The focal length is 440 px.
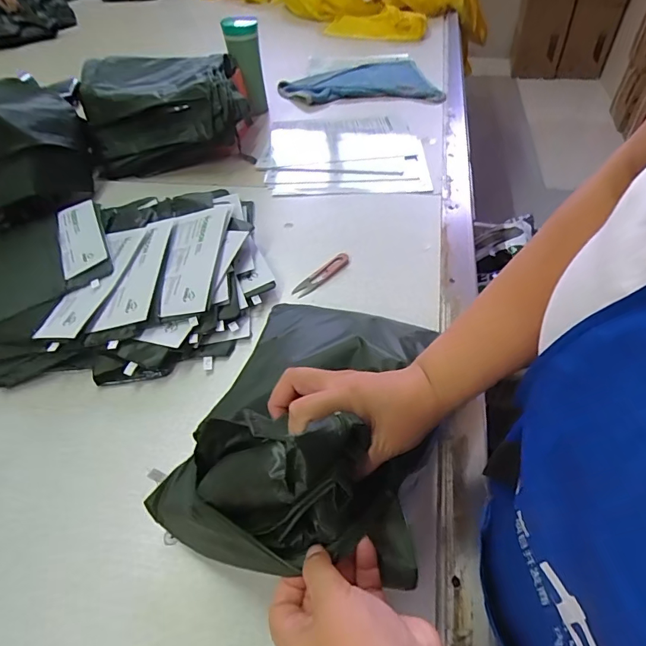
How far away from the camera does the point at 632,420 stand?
0.156m

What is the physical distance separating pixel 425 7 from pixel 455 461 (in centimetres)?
197.8

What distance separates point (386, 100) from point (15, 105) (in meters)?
0.800

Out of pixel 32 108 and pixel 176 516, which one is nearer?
pixel 176 516

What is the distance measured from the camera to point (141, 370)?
528 millimetres

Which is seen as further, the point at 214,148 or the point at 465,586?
the point at 214,148

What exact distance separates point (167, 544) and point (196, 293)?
29.0cm

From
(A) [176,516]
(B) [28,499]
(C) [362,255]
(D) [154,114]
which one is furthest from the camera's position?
(D) [154,114]

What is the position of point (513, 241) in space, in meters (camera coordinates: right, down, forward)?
(0.548, -0.233, 1.275)

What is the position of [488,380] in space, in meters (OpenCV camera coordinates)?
(0.123, 0.042, 0.328)

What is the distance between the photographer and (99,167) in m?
0.854

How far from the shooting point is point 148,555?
40.1 cm

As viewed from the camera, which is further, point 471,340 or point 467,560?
point 467,560

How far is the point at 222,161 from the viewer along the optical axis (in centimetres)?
89.0

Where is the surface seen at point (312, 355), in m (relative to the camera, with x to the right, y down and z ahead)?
(-0.011, 0.032, 0.443)

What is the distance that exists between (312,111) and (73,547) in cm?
96.8

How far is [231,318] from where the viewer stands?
570mm

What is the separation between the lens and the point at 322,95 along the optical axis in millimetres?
1149

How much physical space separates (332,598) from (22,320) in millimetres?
515

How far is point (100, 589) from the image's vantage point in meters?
0.387

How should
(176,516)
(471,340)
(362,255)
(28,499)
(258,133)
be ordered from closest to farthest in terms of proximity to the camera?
(471,340)
(176,516)
(28,499)
(362,255)
(258,133)

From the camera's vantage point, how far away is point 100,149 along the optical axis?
851mm

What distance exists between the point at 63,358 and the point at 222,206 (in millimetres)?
312
